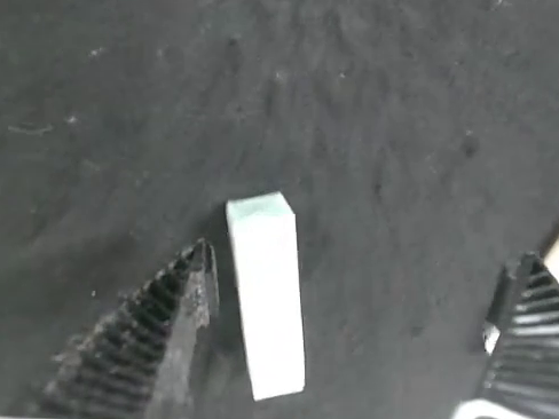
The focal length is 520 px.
How far into the scene is the small white eraser at <267, 311>, counting from the camera?
(A) 14.9 cm
(B) 7.1 cm
(A) 14.9 cm
Estimate the distance between the camera and the spot at <211, 385>.
(A) 8.8 cm
(B) 17.2 cm
(B) 17.2 cm
Could you estimate how far the spot at <487, 194> is from the camera?
(A) 17.7 cm
(B) 4.0 cm
(C) 8.4 cm
(A) 17.7 cm
